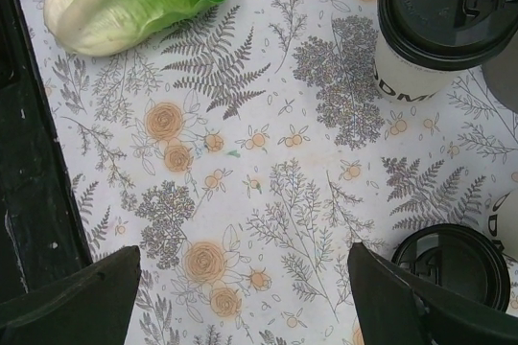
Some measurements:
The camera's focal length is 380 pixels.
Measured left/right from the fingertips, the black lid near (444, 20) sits 0.124 m to the right.
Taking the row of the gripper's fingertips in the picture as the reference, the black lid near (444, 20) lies above it.
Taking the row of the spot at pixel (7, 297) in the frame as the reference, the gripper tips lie above it.
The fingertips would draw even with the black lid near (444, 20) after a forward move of 0.159 m.
